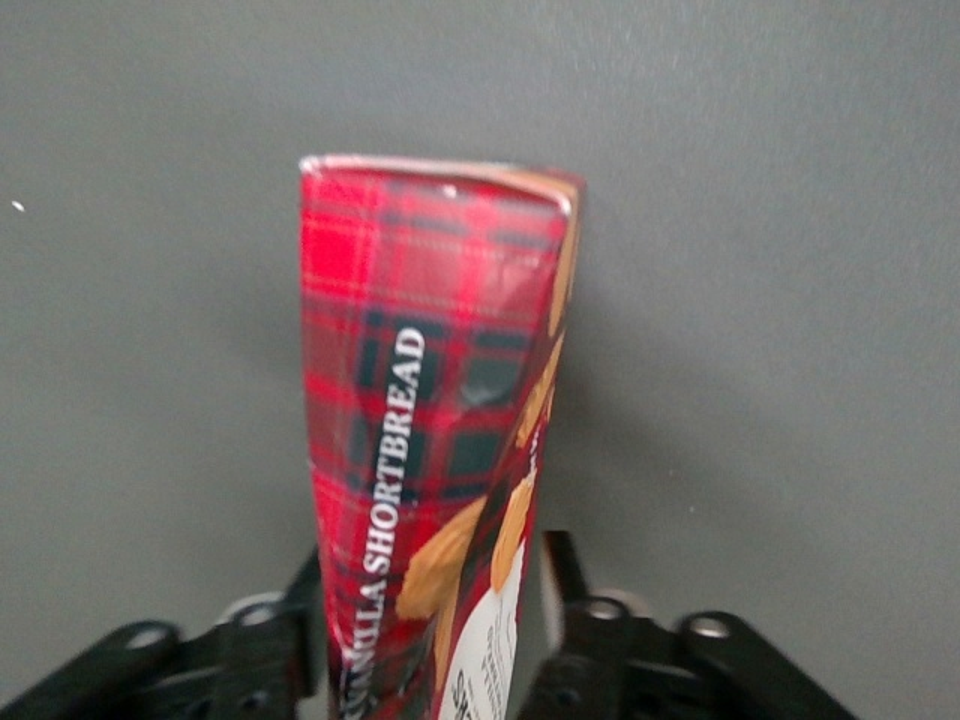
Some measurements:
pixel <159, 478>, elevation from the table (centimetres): 0.0
